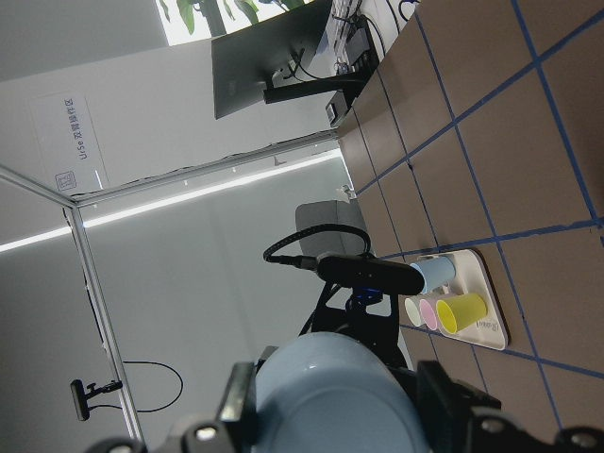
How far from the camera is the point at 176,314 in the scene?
99.39 inches

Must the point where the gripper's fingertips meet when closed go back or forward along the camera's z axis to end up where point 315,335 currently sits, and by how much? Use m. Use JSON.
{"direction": "forward", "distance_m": 0.027}

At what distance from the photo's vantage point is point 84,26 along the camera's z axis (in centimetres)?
268.9

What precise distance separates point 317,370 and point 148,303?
2.564m

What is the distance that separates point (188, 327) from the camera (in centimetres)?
252.5

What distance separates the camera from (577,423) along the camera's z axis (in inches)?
30.14

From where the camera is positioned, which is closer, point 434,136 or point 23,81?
point 434,136

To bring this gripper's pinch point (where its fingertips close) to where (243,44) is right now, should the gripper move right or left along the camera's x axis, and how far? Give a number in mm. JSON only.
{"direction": "left", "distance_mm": 160}

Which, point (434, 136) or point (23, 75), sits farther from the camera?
point (23, 75)

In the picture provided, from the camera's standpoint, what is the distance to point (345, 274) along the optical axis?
1.154 ft

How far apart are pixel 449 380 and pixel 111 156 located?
277.9 cm

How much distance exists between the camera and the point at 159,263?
2.541 m

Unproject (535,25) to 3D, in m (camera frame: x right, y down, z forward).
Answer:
(0.322, -0.281, 0.608)

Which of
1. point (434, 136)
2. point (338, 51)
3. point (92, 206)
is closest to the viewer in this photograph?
point (434, 136)

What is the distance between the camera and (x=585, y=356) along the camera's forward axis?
2.297 ft

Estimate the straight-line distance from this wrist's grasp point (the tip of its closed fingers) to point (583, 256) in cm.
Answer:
62.9

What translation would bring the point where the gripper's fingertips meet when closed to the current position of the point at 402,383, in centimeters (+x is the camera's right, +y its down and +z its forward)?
(4.7, 3.6, 10.0)

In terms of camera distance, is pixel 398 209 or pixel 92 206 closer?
pixel 398 209

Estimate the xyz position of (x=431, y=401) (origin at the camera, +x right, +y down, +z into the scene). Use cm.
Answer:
(3.8, 5.2, 12.9)

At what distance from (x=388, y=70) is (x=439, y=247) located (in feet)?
1.469

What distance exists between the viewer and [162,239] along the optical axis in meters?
2.559

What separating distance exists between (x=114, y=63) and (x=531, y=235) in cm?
266.8

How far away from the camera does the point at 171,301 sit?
2528 millimetres

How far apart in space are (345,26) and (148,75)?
178.3 cm

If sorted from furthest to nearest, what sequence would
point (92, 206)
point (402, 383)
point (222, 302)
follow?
1. point (222, 302)
2. point (92, 206)
3. point (402, 383)

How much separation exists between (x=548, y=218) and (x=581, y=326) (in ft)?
0.581

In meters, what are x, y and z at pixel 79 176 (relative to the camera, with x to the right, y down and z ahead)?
(-1.312, -0.296, 2.566)
